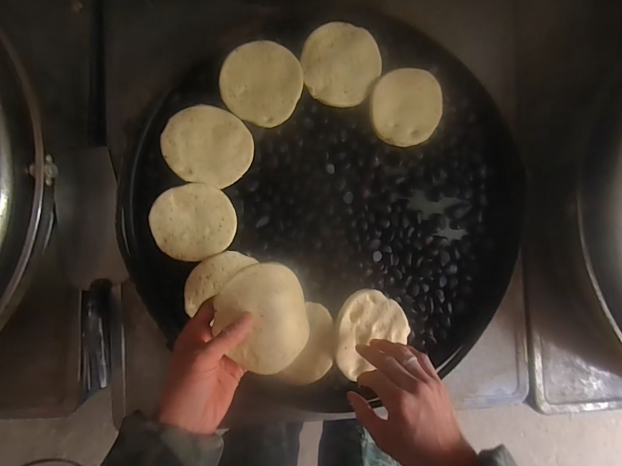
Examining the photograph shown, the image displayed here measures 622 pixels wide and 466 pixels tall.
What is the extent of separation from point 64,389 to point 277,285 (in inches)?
14.49

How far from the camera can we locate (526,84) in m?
0.59

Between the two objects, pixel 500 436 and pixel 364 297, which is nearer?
pixel 364 297

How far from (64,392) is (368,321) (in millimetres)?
438

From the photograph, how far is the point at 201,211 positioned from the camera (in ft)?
1.57

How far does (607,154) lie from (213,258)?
1.840ft

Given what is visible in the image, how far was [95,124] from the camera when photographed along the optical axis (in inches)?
20.95

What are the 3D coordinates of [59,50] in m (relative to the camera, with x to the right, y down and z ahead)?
(-0.363, -0.264, 0.512)

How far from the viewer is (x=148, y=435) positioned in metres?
0.31

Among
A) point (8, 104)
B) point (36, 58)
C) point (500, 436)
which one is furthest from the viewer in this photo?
point (500, 436)

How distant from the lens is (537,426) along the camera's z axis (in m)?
1.31

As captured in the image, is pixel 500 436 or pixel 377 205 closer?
pixel 377 205

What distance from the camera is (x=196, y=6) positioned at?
53.1 cm

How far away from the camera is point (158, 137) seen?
480 mm

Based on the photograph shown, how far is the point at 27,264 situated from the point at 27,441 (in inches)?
40.99

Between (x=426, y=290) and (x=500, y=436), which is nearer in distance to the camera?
(x=426, y=290)

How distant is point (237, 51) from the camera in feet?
1.61

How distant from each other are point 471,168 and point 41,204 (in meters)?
0.58

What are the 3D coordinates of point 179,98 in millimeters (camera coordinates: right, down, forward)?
(-180, -184, 487)

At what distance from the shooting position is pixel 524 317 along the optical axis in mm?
578

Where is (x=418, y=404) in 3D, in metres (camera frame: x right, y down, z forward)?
(0.111, 0.178, 0.368)

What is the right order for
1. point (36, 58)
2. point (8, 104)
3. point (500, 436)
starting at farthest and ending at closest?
point (500, 436)
point (36, 58)
point (8, 104)

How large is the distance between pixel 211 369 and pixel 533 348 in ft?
1.71
